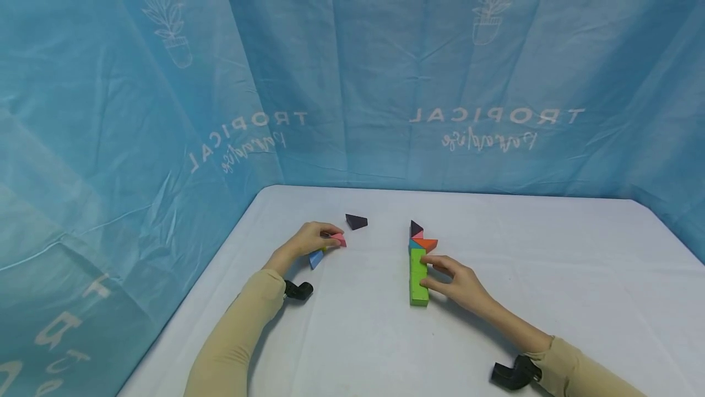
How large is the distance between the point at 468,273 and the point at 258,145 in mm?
592

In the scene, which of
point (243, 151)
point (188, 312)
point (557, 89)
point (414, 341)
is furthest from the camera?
point (243, 151)

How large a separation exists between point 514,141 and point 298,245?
57.0cm

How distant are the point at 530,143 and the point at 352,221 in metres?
0.472

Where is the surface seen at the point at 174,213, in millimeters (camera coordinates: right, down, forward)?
(-320, 31, 463)

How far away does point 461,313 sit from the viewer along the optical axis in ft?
1.562

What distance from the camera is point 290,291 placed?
19.04 inches

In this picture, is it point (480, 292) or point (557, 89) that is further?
point (557, 89)

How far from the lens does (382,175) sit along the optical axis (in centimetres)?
77.0

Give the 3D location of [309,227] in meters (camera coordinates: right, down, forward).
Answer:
(-0.103, 0.069, 0.553)

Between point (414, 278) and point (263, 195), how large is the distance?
0.496 metres

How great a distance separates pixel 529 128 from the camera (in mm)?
618

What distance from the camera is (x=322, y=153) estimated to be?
731 mm

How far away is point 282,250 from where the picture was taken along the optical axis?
0.516 meters

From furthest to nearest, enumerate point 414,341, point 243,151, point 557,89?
1. point 243,151
2. point 557,89
3. point 414,341

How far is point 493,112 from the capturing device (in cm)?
62.5

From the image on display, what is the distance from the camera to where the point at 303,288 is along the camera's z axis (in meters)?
0.504

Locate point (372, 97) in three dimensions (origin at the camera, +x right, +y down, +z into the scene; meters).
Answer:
(0.031, -0.260, 0.623)

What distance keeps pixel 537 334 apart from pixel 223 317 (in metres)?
0.454

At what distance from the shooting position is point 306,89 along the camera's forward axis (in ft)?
2.007

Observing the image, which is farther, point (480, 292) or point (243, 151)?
point (243, 151)

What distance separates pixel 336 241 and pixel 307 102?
369mm
